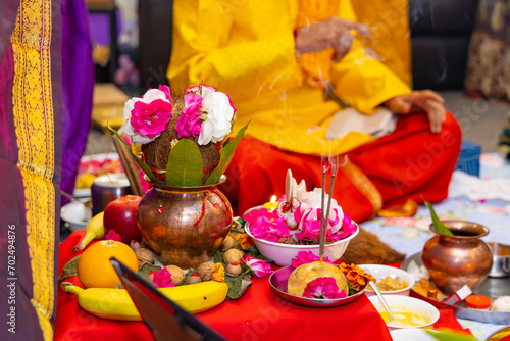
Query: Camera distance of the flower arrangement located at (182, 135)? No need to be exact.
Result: 46 inches
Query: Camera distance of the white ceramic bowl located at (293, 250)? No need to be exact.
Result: 48 inches
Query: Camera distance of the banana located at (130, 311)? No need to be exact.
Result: 43 inches
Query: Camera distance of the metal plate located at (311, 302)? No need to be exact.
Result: 44 inches
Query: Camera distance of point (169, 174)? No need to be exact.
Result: 46 inches
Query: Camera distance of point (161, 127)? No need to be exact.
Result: 46 inches
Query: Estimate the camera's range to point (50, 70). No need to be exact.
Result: 44 inches
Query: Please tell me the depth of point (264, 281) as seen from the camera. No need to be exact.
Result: 47 inches
